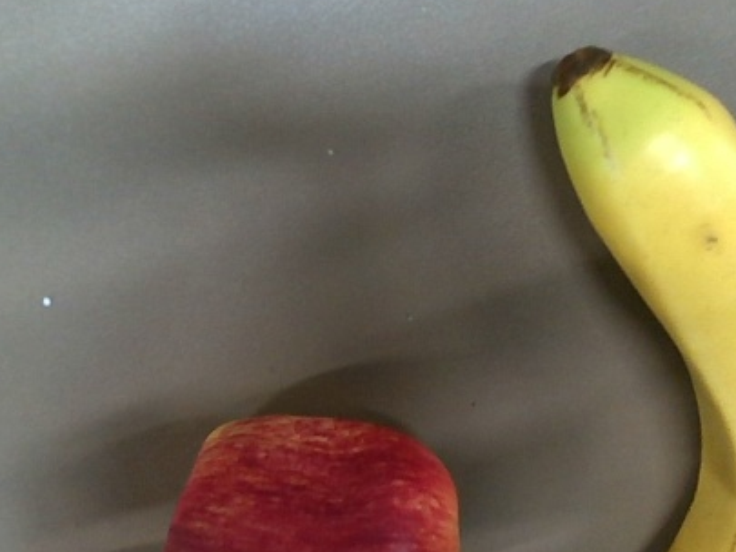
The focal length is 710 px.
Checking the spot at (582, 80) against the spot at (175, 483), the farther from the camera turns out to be the spot at (175, 483).
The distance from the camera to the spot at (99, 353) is 17.9 centimetres.
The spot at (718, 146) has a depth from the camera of 14.0 centimetres.
